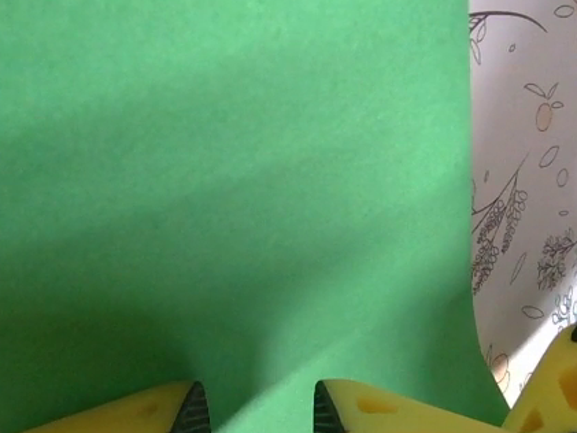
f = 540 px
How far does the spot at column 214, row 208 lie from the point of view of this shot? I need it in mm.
about 88 mm

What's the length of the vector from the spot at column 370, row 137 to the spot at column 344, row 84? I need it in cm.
about 1.3 cm

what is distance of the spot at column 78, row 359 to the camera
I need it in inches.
about 3.1 in

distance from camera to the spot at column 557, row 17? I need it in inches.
about 6.1 in

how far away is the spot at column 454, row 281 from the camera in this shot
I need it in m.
about 0.137 m

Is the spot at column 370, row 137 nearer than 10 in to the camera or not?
yes

